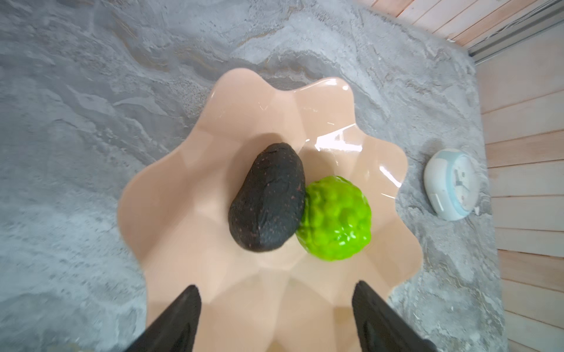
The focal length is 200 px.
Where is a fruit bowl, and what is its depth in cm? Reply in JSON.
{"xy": [277, 296], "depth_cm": 19.2}
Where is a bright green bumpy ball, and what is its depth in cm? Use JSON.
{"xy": [333, 231], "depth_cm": 15.6}
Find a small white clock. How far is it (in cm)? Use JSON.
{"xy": [451, 182], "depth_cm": 29.8}
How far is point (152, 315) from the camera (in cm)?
11.5
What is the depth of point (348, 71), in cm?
27.4
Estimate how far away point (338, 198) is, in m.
0.157
